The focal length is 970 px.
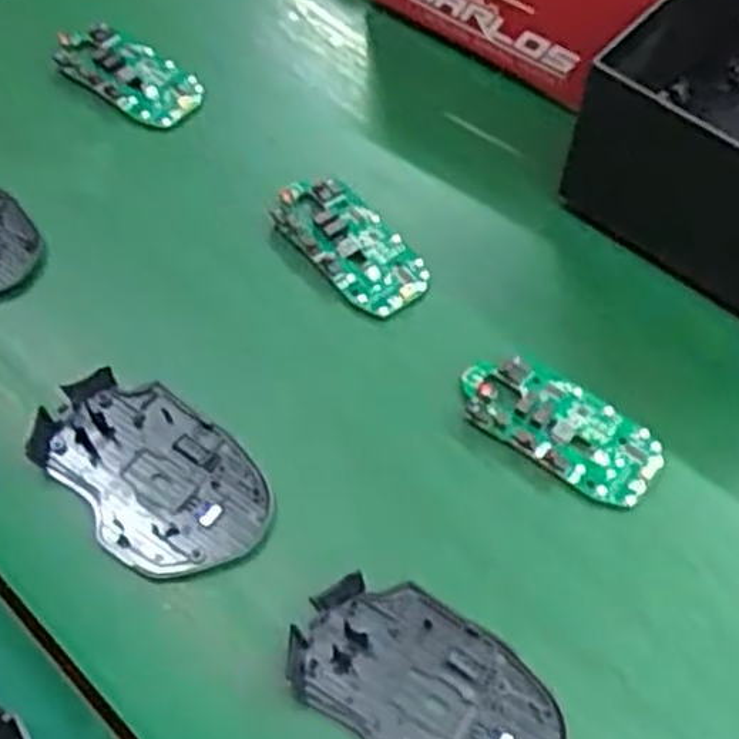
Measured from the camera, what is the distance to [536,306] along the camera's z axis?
501 mm

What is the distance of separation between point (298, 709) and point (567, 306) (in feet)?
0.791

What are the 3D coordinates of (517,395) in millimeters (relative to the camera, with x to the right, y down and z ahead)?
(71, 12, 464)

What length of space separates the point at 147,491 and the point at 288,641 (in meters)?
0.098

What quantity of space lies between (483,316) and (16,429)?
235 millimetres

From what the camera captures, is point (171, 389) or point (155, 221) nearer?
point (171, 389)

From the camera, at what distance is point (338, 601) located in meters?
0.411

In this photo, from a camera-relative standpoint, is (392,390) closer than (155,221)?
Yes

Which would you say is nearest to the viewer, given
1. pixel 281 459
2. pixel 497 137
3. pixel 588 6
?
pixel 281 459

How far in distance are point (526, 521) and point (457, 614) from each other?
2.15 inches

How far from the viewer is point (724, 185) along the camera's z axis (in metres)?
0.442

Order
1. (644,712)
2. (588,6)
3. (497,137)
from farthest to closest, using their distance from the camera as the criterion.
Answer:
(497,137) > (588,6) > (644,712)

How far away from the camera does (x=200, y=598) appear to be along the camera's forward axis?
1.368ft

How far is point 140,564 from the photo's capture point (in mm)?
426

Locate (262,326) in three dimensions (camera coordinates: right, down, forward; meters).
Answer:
(-0.054, -0.021, 0.498)

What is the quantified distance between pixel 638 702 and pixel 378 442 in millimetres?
160

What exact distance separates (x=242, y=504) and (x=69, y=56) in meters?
0.316

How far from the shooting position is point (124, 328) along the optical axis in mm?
489

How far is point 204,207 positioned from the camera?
1.784 feet

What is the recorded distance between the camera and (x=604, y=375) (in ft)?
1.573

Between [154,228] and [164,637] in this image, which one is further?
[154,228]

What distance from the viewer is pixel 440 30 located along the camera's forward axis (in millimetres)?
608

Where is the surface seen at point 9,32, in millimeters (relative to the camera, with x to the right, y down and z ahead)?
(-223, -208, 615)
